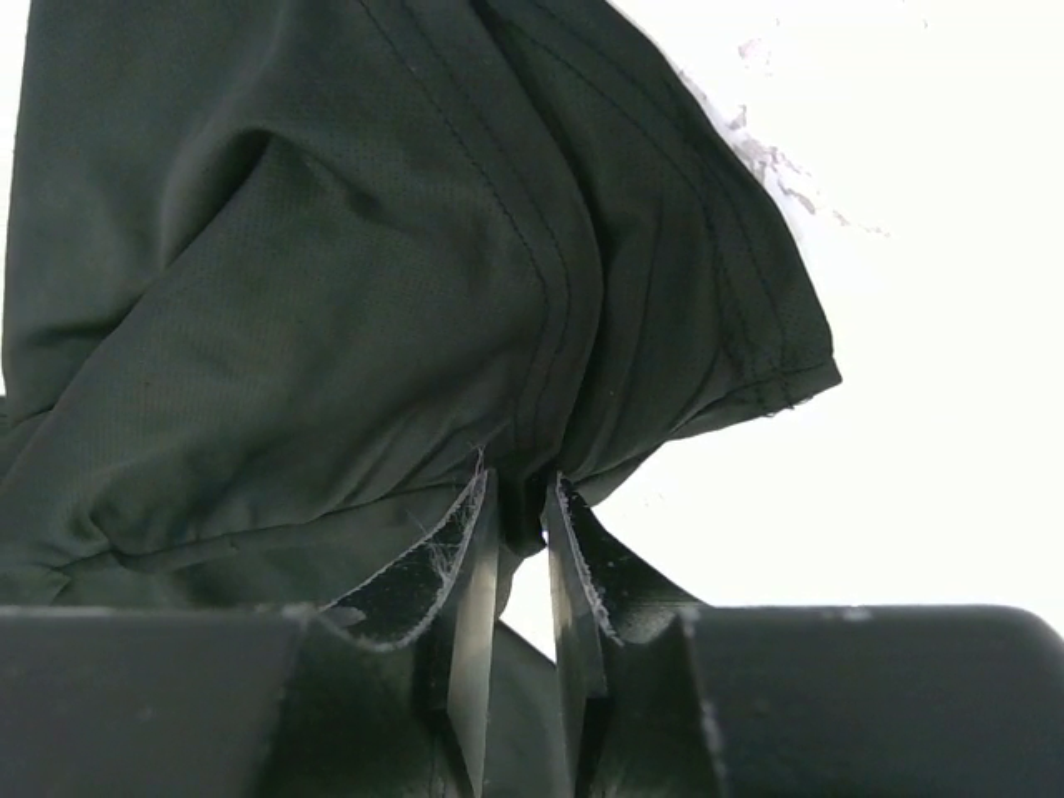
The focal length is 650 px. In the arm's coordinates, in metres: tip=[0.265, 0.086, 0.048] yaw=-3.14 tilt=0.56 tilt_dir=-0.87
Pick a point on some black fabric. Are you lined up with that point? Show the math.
Black fabric: at (344, 253)
Going straight down, the gripper lands at: (552, 446)
Error right in the image ≈ -0.057 m
Error up in the image ≈ 0.046 m
Image right, in the arm's axes = (cos(yaw), sin(yaw)) = (cos(-3.14), sin(-3.14)) = (-1.000, -0.002)
Image up, in the arm's axes = (-sin(yaw), cos(yaw)) = (0.002, -1.000)
Move = error right × image right + error up × image up = -0.057 × (-1.000, -0.002) + 0.046 × (0.002, -1.000) = (0.057, -0.046) m
Target = tip + move = (0.265, 0.086) + (0.057, -0.046) = (0.322, 0.040) m
Distance to move = √(0.057² + (-0.046)²) = 0.073 m
Lined up (within 0.02 m)? 0.073 ≥ 0.02, so no
